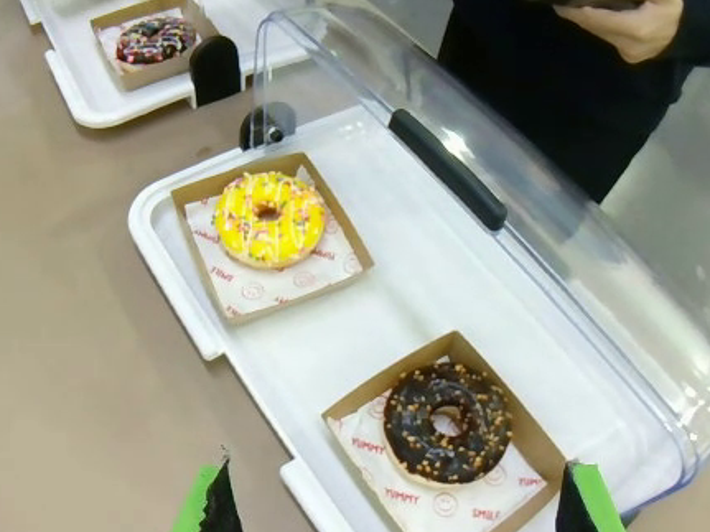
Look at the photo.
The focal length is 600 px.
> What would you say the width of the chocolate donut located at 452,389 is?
approx. 9.2 centimeters
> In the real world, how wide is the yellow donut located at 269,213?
approx. 9.4 centimeters
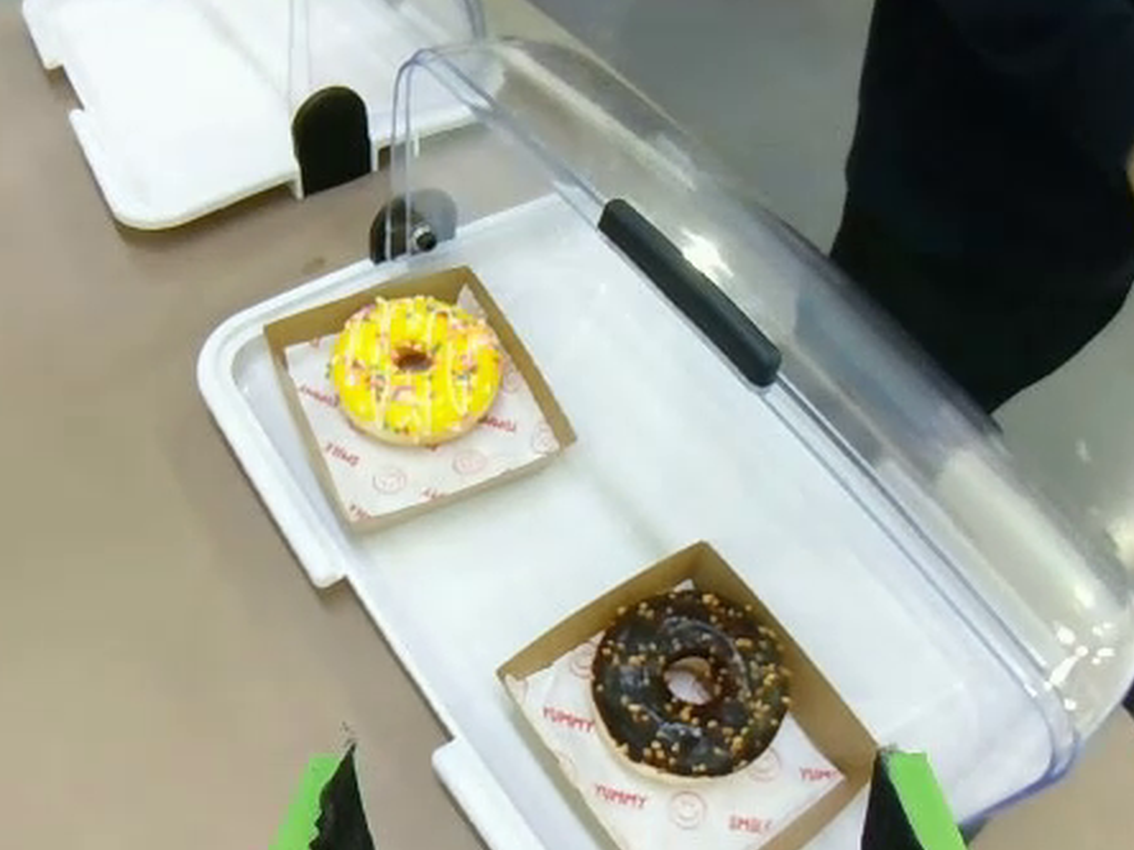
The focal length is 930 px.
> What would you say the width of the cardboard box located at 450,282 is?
approx. 13.5 centimeters
